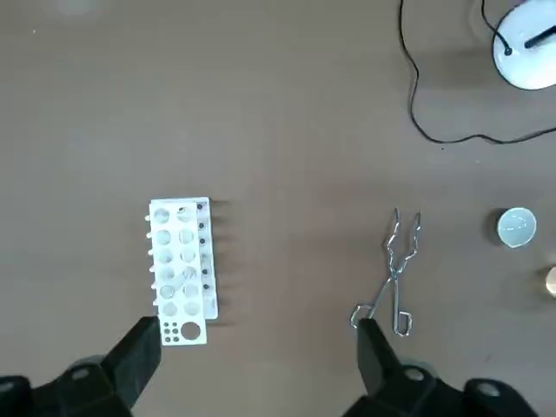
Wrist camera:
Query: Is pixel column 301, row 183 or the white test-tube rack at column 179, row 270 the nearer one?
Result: the white test-tube rack at column 179, row 270
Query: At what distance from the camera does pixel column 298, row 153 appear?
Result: roughly 57.6 centimetres
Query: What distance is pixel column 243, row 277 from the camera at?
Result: roughly 60.5 centimetres
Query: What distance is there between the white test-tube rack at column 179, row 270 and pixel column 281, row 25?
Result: roughly 42.5 centimetres
